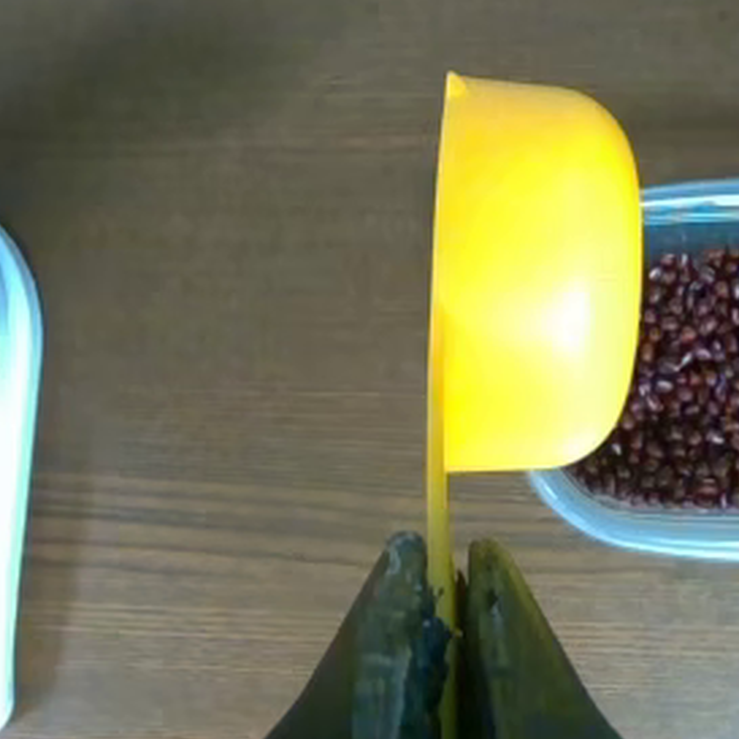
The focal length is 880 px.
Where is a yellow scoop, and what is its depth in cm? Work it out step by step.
Pixel: (534, 263)
Endpoints: (432, 349), (632, 358)
Size in pixels = sqrt((632 - 432)^2 + (358 - 349)^2) = 200 px
Physical size: about 2.5 cm
Depth = focal length * physical size / size in pixels = 880 * 2.5 / 200 = 11.0 cm
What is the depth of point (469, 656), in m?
0.074
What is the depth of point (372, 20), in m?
0.403
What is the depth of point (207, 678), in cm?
33.9
